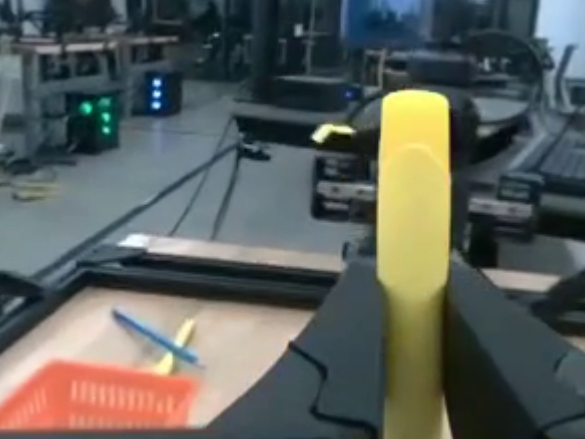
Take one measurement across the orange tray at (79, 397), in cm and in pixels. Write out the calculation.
Real span: about 12.0 cm
Edges: (11, 395), (195, 395)
Span in pixels = 195 - 11 = 184 px
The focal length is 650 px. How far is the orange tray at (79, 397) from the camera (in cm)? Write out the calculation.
Depth = focal length * real span / span in pixels = 650 * 12.0 / 184 = 42.4 cm
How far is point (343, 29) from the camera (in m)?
1.038
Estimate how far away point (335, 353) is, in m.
0.073
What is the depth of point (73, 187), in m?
4.180
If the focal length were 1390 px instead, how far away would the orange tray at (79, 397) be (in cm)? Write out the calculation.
Depth = focal length * real span / span in pixels = 1390 * 12.0 / 184 = 90.7 cm
